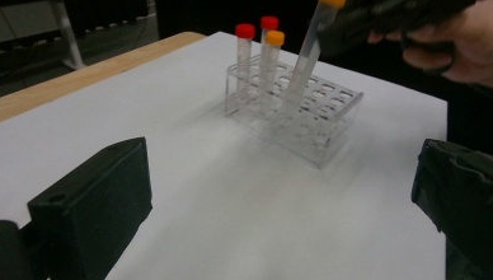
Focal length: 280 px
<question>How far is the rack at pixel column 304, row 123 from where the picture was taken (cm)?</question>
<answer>Somewhere near 32.1 cm.</answer>
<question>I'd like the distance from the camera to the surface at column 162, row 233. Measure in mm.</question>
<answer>Its depth is about 248 mm.</answer>
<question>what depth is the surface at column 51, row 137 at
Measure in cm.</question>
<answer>Roughly 33.4 cm from the viewpoint.</answer>
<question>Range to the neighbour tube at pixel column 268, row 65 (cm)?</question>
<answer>34.8 cm.</answer>
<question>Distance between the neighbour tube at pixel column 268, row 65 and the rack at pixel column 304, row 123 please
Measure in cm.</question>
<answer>About 8.8 cm.</answer>
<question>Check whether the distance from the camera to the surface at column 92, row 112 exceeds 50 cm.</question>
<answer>No.</answer>
